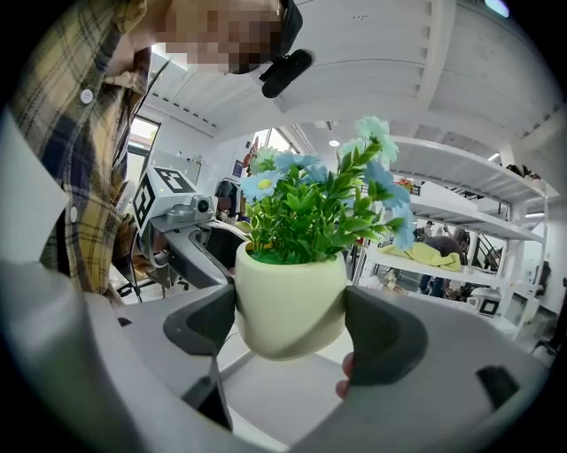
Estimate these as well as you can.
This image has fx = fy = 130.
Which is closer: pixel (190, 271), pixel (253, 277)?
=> pixel (253, 277)
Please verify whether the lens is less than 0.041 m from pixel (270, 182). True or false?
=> False.
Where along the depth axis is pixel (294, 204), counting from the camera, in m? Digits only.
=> 0.075
